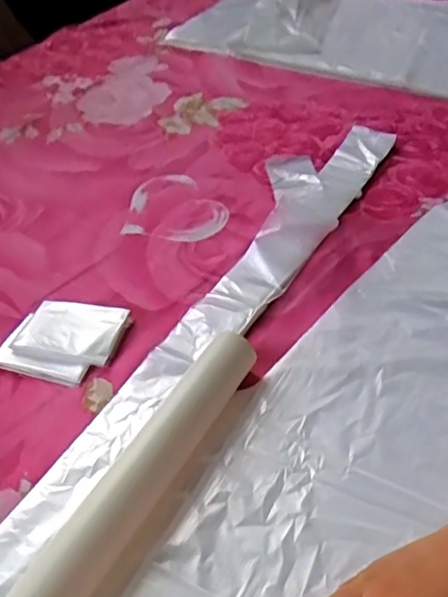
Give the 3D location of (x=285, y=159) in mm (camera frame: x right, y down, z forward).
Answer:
(76, -162, 660)

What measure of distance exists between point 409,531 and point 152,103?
26.33 inches

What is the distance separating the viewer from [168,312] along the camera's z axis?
0.506 m

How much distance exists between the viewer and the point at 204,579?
1.060ft

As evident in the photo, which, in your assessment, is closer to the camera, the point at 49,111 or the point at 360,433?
the point at 360,433

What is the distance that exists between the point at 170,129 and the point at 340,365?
438mm

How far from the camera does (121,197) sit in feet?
2.102

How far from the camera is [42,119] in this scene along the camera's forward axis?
771mm

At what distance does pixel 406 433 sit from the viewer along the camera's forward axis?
382mm

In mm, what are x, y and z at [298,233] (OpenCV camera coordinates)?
(71, -59, 509)

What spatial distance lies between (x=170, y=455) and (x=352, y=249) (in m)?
0.288

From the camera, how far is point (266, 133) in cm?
71.6

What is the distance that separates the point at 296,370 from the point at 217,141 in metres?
0.376

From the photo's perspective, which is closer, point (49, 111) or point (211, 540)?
point (211, 540)

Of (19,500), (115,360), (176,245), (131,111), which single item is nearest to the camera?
(19,500)

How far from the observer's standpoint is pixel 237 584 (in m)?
0.319

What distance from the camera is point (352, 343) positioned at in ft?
1.482

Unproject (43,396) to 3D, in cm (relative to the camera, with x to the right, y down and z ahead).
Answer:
(-14.7, 8.3, 45.4)

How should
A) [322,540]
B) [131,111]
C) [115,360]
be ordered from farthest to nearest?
1. [131,111]
2. [115,360]
3. [322,540]

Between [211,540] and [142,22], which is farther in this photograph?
[142,22]

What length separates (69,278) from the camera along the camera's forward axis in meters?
0.555

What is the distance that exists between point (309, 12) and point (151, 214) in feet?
1.739

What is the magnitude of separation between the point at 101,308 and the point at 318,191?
0.266m
